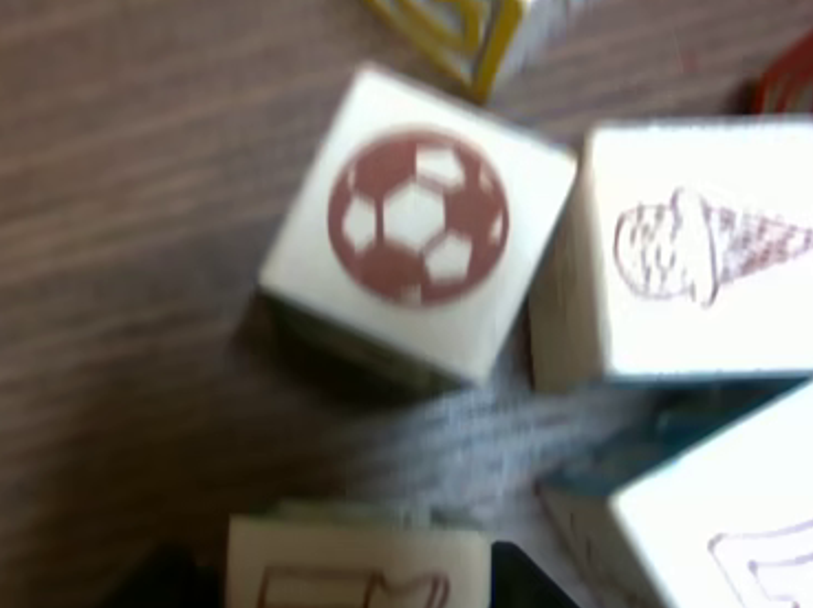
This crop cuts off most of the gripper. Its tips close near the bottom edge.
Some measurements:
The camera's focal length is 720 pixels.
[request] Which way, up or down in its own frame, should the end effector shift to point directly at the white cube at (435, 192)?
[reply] Move up.
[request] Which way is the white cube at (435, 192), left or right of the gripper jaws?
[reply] Right!
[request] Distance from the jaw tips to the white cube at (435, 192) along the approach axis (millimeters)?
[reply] About 12 mm, forward only.
